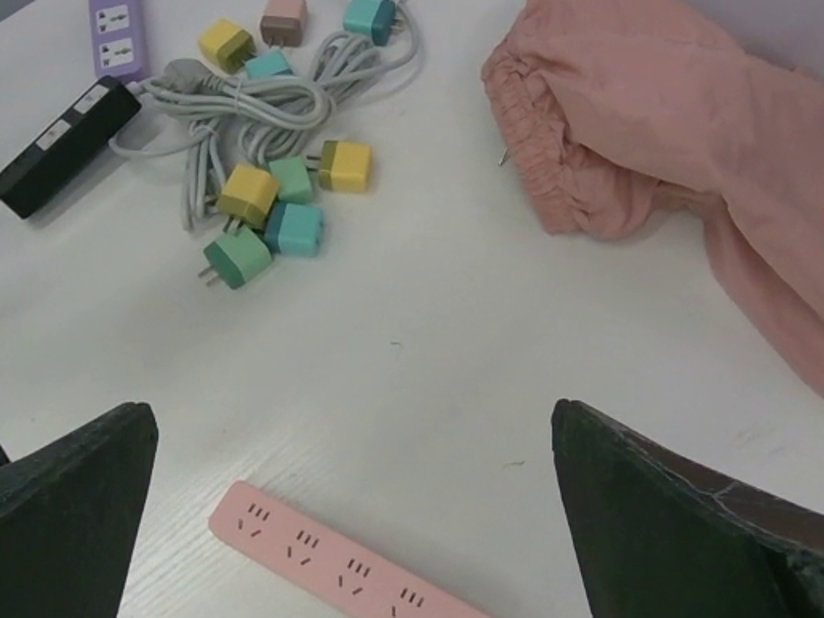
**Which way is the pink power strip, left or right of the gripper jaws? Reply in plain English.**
For alignment with the pink power strip, the direction of travel is right.

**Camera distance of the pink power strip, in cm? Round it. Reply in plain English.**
The pink power strip sits 47 cm from the camera.

